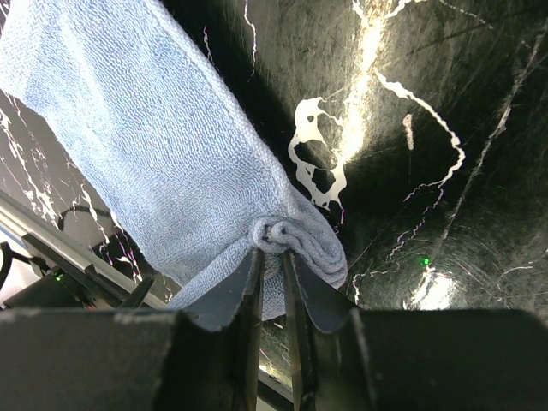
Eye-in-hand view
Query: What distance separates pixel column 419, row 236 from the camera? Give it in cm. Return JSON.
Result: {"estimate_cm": 12}
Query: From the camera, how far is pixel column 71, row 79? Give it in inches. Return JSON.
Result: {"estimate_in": 6}
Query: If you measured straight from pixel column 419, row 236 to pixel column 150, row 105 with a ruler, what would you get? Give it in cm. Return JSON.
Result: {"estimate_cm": 12}
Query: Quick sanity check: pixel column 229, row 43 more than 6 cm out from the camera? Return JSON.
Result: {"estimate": true}
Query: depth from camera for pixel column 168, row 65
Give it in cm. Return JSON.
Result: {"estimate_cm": 13}
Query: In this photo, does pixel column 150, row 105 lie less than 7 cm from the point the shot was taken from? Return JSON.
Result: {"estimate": false}
